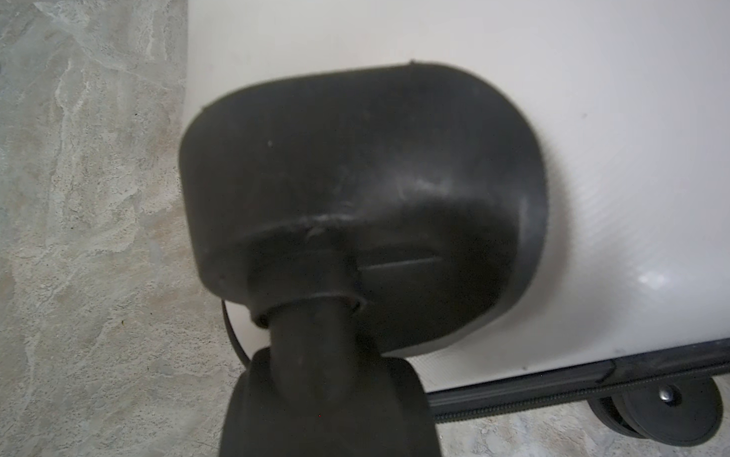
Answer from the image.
Does the black wheel housing at x=357, y=186 fall at a range of less than 7 centimetres from the camera?
Yes.
How far is the spot at pixel x=131, y=220 from me, looking through this camera in cm? Answer in a sentence.
The spot at pixel x=131, y=220 sits 26.0 centimetres from the camera.
Checking: how far is the spot at pixel x=48, y=203 from my camera right now in cm? Answer in a sentence.
The depth at the spot at pixel x=48, y=203 is 25.3 centimetres.
